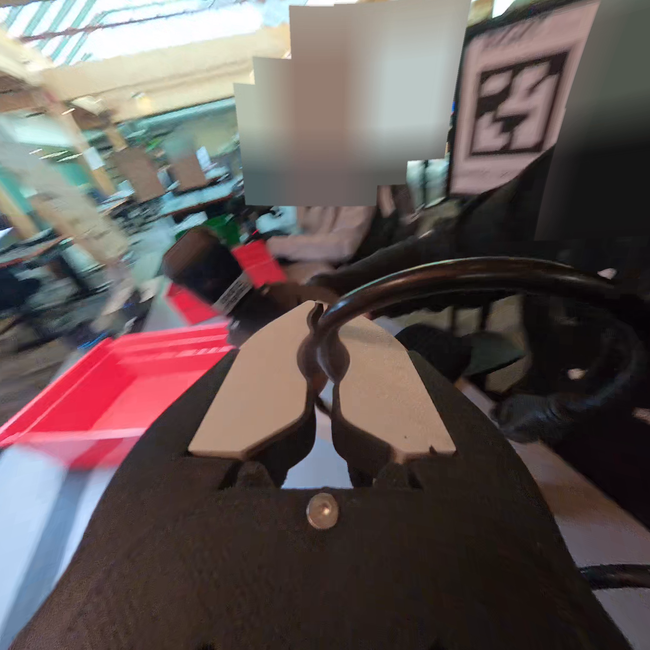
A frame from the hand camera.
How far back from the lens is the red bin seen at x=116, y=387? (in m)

0.55 m

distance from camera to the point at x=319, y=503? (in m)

0.05 m

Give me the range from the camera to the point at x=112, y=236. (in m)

0.97 m

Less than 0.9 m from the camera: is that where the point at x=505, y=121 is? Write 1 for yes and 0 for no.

1

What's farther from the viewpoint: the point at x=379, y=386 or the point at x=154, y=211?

the point at x=154, y=211

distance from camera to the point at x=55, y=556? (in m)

0.33 m

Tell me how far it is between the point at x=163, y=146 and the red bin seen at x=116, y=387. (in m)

2.13 m

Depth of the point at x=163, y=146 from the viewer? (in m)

1.96 m

